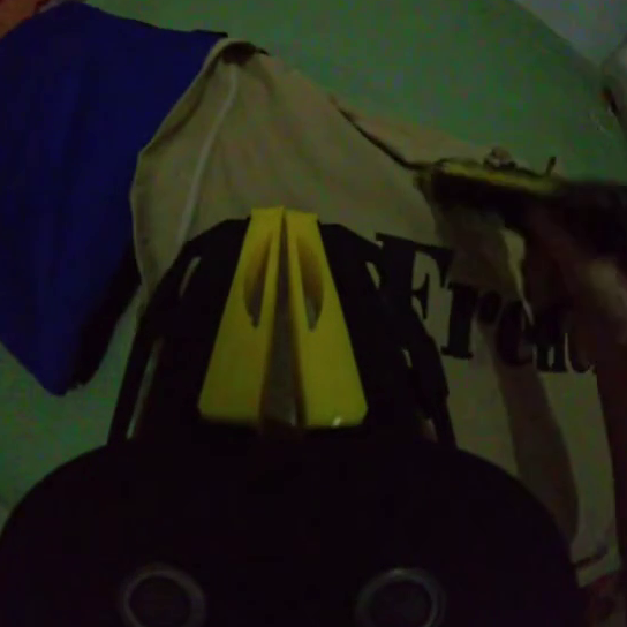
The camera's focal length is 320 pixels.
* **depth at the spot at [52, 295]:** 8.0 inches
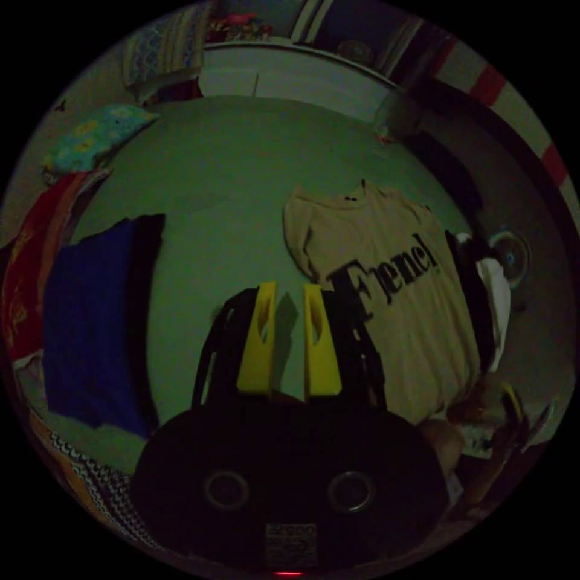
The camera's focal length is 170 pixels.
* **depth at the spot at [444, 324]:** 14.6 inches
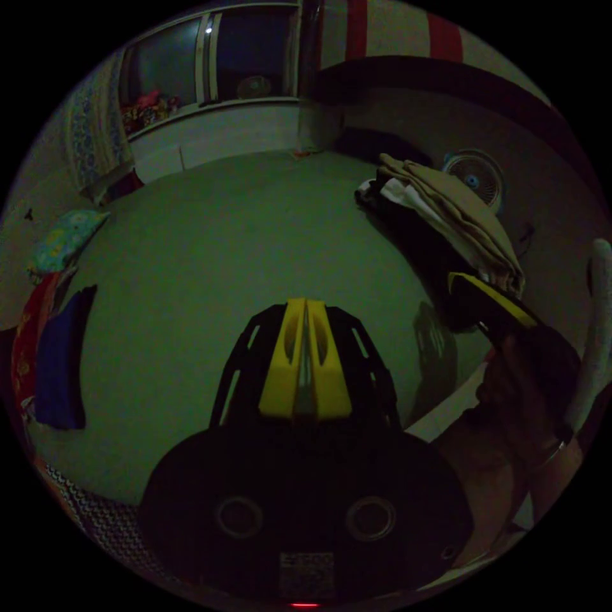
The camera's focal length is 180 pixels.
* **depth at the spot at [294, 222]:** 18.0 inches
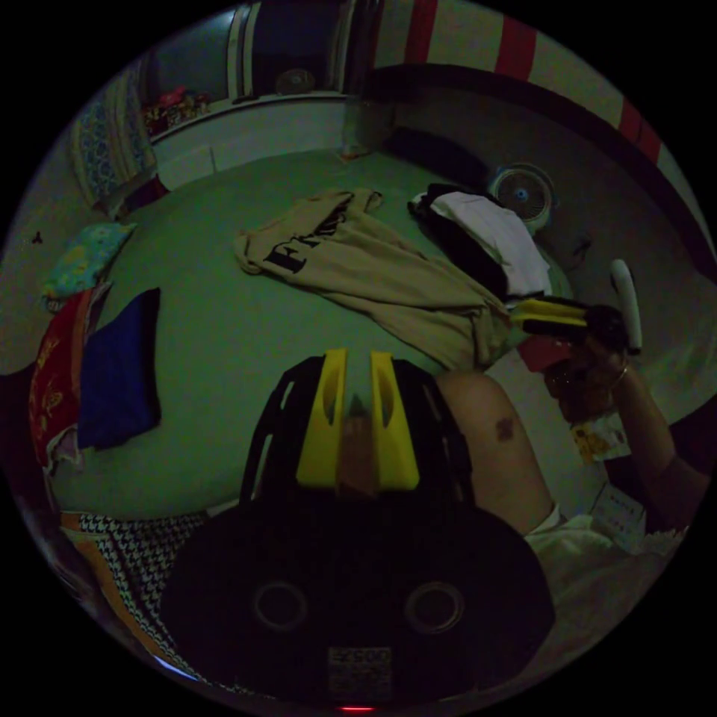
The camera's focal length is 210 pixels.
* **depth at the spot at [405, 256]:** 21.2 inches
